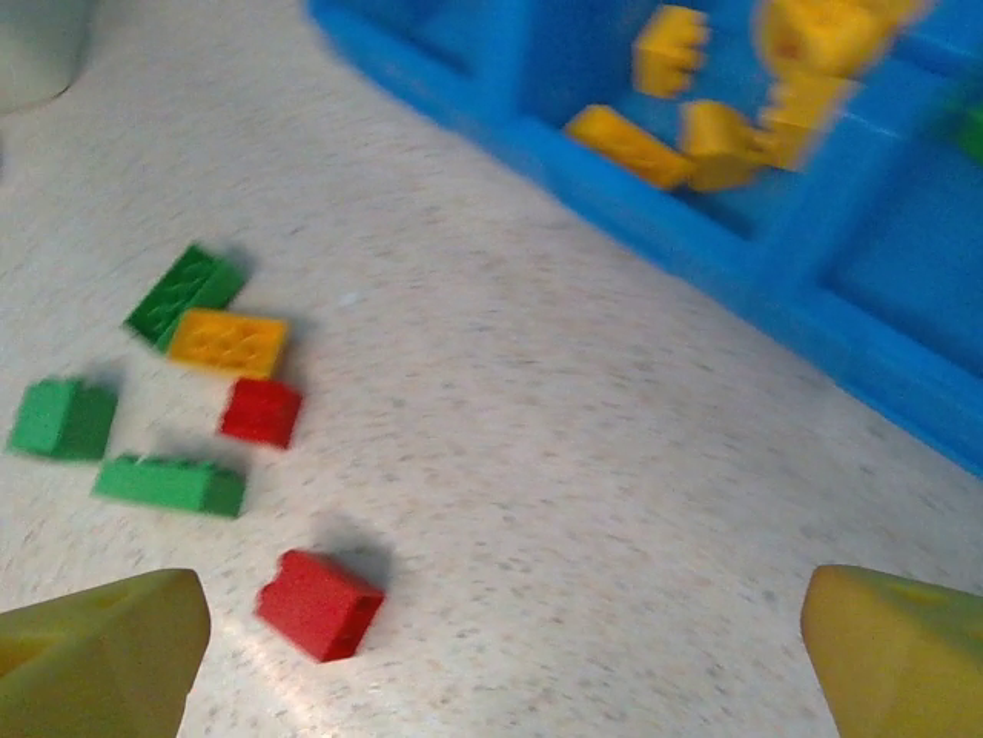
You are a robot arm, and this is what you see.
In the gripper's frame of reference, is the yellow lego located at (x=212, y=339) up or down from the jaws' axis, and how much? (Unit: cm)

In gripper coordinates, the vertical correction needed to align with the yellow lego located at (x=212, y=339) is 5.3 centimetres down.

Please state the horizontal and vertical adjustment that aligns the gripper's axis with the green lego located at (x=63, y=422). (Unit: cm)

The alignment correction needed for the green lego located at (x=63, y=422) in the gripper's frame is 22.8 centimetres to the left and 8.8 centimetres down.

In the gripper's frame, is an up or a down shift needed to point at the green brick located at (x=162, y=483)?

To aim directly at the green brick located at (x=162, y=483), the end effector must shift, in its own frame, down.

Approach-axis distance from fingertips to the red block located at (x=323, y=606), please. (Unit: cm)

The red block located at (x=323, y=606): 11.2 centimetres.

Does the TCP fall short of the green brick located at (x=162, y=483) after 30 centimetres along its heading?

nope

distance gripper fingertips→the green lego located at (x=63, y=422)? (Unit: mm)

316 millimetres from the fingertips.

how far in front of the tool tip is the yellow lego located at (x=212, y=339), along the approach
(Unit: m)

0.228 metres ahead.

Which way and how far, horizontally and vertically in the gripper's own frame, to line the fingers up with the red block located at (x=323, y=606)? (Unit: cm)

To line the gripper up with the red block located at (x=323, y=606) in its own frame, it should move 7.3 centimetres to the left and 12.4 centimetres down.

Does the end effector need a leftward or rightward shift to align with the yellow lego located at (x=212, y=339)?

I'd say left.

